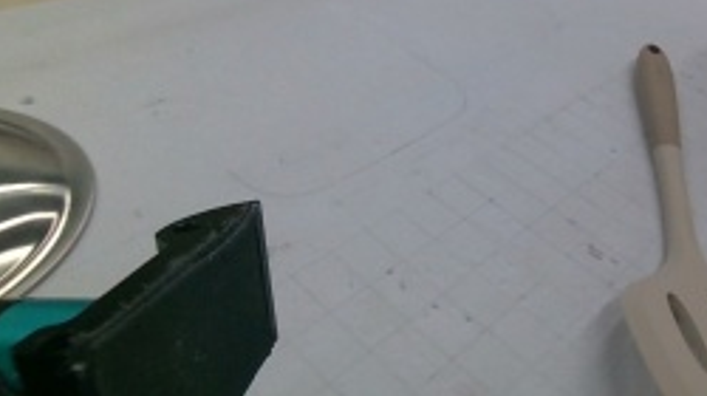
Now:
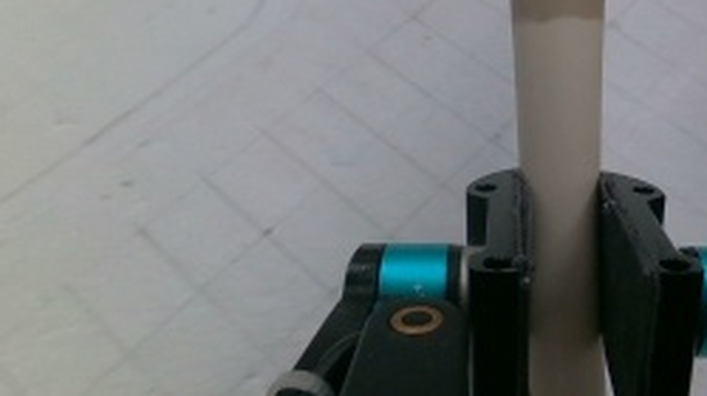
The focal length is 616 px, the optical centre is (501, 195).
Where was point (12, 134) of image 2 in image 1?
[353, 145]
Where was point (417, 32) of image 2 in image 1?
[549, 126]
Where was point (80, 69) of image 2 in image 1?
[380, 121]
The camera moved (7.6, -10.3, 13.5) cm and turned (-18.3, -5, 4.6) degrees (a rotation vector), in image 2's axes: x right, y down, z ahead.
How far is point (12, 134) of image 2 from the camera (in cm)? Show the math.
Same point in image 1: (353, 145)
Lens distortion: small
With the camera's turn undone = (353, 145) rotated by (18.3, 5, -4.6) degrees = (388, -52)
Shift in x = 388 - 12 = 376 px
Pixels from centre = 388 - 501 = -113 px
Depth = (focal length * move right - pixels from centre * move ahead) / shift = (616 * 7.6 - (-113) * 13.5) / 376 = (4681.6 - (-1525.5)) / 376 = 6207.1 / 376 = 16.5 cm
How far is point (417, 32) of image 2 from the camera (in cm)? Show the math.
Same point in image 1: (549, 126)
Lens distortion: small
With the camera's turn undone = (549, 126) rotated by (18.3, 5, -4.6) degrees = (596, -97)
Shift in x = 596 - 417 = 179 px
Pixels from centre = 596 - 501 = 95 px
Depth = (focal length * move right - pixels from centre * move ahead) / shift = (616 * 7.6 - 95 * 13.5) / 179 = (4681.6 - 1282.5) / 179 = 3399.1 / 179 = 19.0 cm
